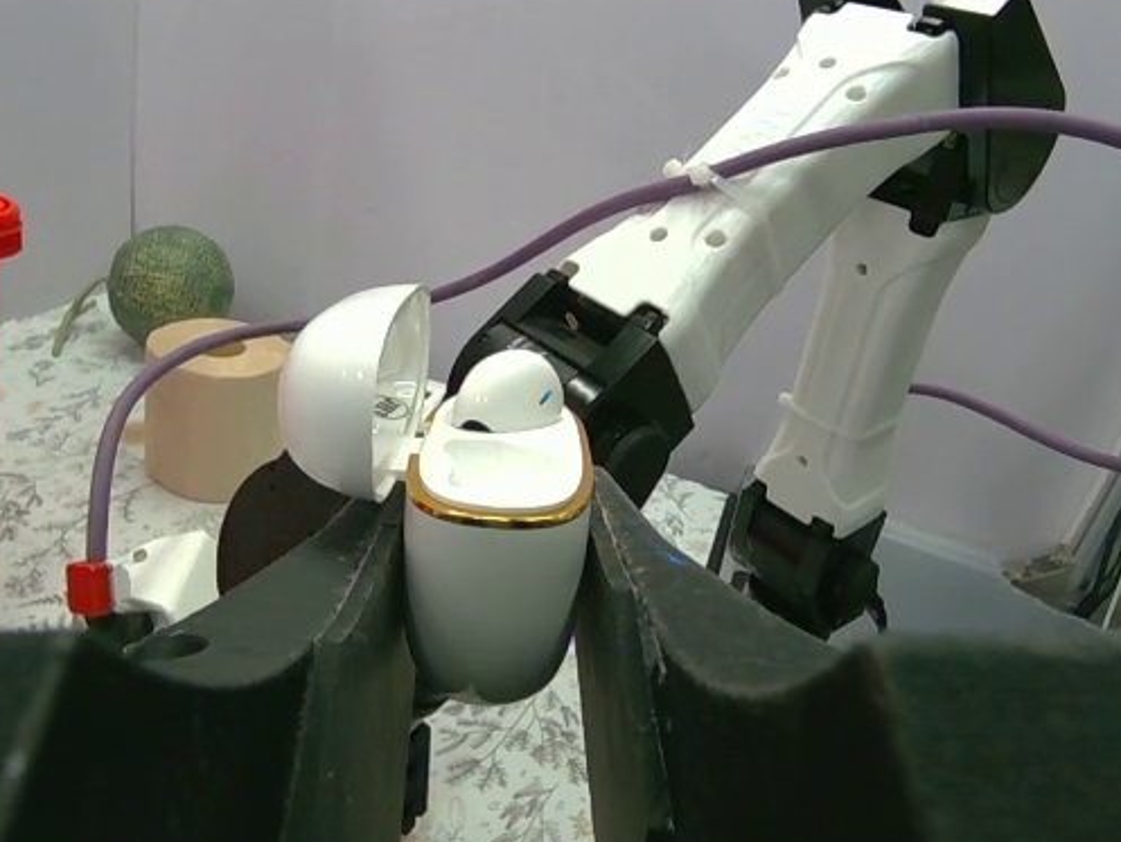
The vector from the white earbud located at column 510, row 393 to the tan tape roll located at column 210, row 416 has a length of 554 millimeters.
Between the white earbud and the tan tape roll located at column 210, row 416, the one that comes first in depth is the white earbud.
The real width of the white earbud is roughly 15 millimeters.
